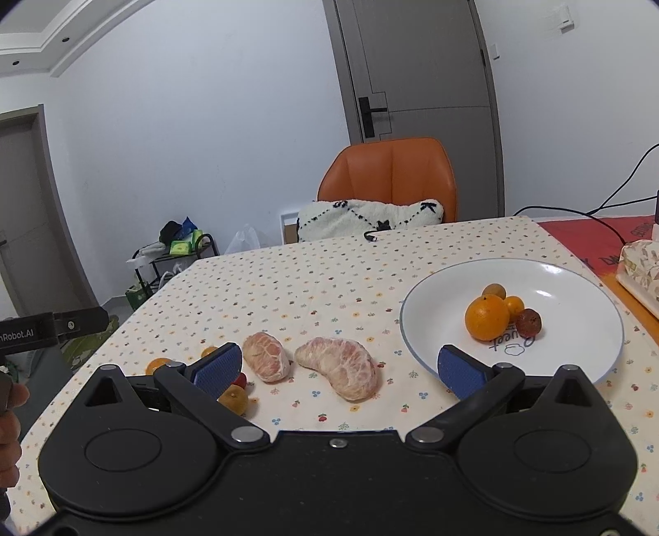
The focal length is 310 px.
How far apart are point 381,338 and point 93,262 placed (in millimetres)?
2900

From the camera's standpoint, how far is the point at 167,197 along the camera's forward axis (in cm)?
183.3

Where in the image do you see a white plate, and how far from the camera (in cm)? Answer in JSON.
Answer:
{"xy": [577, 289], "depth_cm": 23.7}

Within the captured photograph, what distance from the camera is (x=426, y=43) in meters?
1.30

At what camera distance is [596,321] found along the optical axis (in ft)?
0.65

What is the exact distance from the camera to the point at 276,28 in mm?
1331

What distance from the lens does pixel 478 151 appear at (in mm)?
1536

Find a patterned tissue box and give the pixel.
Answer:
[641,264]

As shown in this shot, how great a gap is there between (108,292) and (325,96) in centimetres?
248.1

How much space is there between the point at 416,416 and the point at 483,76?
182.4 cm

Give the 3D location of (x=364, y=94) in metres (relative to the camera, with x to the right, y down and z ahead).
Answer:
(0.144, -0.965, 1.473)

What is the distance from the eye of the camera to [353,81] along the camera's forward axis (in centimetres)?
144.5

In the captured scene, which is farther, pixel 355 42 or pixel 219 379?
pixel 355 42

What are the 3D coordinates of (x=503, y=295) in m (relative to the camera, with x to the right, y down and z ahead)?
(0.164, 0.022, 0.275)

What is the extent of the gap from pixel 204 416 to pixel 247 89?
188.3 centimetres

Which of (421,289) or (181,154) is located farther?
(181,154)

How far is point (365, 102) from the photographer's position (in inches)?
58.73

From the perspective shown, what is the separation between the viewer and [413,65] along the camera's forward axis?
4.490ft

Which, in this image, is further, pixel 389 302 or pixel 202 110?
pixel 202 110
